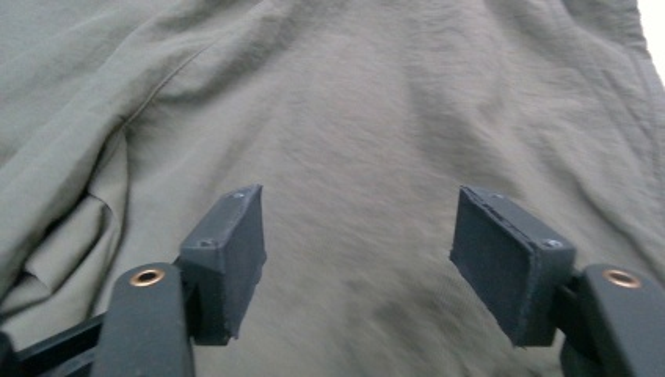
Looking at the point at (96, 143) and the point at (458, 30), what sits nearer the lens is the point at (96, 143).
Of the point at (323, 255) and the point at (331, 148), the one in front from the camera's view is the point at (323, 255).
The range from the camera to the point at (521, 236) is 7.3 cm.
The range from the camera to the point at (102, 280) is 14.8 cm.
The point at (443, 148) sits 17.4 cm from the camera.
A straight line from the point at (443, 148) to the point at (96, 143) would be 17.1 cm long.
